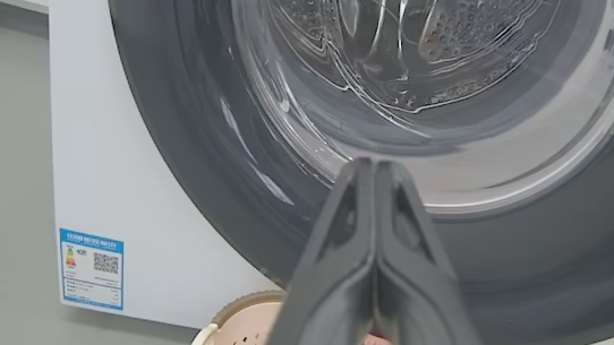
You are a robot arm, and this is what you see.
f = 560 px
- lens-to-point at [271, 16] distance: 45.8 cm
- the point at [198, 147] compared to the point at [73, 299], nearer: the point at [198, 147]
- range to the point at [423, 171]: 50.5 cm
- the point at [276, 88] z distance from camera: 48.5 cm
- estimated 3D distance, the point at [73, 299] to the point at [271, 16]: 38.6 cm
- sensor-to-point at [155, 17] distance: 42.6 cm
